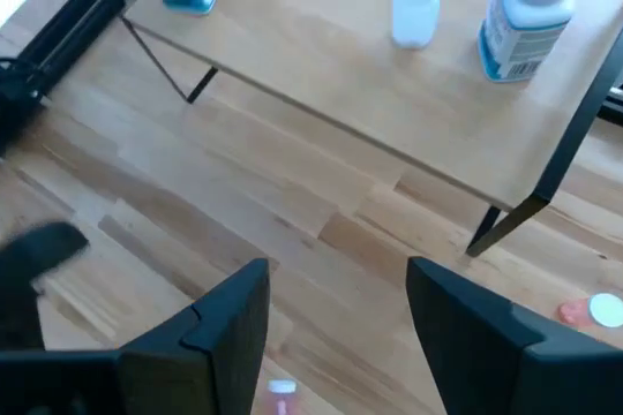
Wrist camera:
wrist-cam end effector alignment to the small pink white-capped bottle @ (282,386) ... Left by 3.9 centimeters / down by 24.1 centimeters.
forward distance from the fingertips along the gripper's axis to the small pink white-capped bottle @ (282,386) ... 18.8 centimeters.
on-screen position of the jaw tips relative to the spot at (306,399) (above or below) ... Above.
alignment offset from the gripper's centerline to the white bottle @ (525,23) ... Right by 12.0 centimeters / up by 8.2 centimeters.
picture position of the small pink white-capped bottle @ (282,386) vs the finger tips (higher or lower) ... Lower.
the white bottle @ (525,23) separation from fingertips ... 21.3 centimeters.
